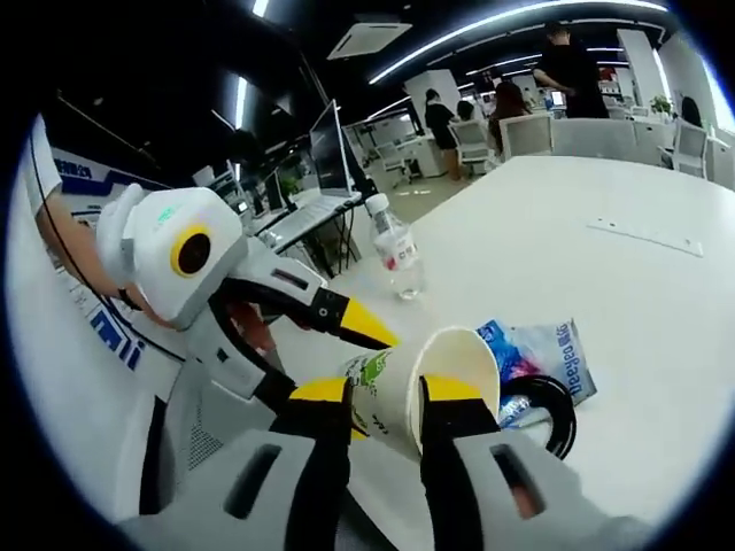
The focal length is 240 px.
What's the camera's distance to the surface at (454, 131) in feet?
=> The distance from the camera to the surface at (454, 131) comes out to 8 ft.
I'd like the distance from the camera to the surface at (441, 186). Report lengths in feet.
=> The camera sees the surface at (441, 186) at a depth of 12 ft.
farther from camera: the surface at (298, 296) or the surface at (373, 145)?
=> Of the surface at (298, 296) and the surface at (373, 145), the one with the larger depth is the surface at (373, 145).
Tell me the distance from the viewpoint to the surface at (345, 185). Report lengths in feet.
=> The estimated depth of the surface at (345, 185) from the camera is 2 ft.
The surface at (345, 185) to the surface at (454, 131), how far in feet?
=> distance from the surface at (345, 185) to the surface at (454, 131) is roughly 9 ft
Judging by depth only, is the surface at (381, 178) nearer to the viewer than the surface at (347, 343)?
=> No
